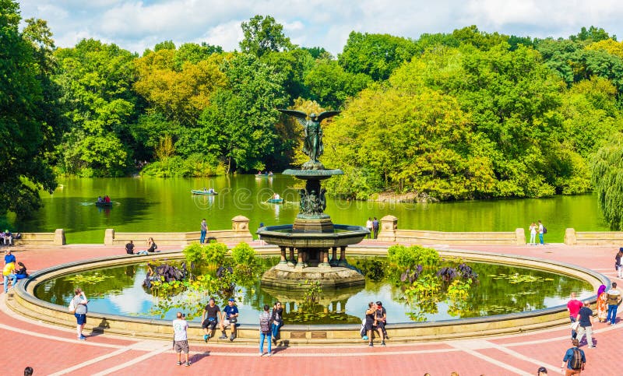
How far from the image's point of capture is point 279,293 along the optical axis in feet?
90.5

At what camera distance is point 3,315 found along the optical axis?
24.1 metres

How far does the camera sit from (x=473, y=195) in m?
76.8

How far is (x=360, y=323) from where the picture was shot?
23.0 metres

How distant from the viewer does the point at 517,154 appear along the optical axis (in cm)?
7819

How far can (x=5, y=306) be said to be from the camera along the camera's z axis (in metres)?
25.3

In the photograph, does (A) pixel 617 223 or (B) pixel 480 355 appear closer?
(B) pixel 480 355

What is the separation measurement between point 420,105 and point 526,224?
1006 inches

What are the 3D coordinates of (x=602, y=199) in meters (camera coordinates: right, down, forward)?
(19.00, 0.76, 48.38)

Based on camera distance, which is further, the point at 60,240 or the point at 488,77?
the point at 488,77

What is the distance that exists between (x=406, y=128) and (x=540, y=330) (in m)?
54.3

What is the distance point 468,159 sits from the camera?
2968 inches

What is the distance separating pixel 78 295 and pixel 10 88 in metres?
28.6

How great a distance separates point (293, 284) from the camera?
28.2m

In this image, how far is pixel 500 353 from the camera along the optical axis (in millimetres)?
19703

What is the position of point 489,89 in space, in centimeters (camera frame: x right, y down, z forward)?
(1888, -1041, 7856)

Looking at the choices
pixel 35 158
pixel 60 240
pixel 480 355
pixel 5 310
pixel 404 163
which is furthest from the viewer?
pixel 404 163

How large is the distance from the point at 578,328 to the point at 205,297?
12722 mm

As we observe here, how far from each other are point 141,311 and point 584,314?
13.7 m

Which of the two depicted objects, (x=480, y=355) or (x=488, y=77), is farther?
(x=488, y=77)

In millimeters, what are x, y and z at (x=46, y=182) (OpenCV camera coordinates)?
(-18599, -382, 51938)

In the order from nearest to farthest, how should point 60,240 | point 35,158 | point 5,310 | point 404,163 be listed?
point 5,310
point 60,240
point 35,158
point 404,163

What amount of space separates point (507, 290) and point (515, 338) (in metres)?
6.98
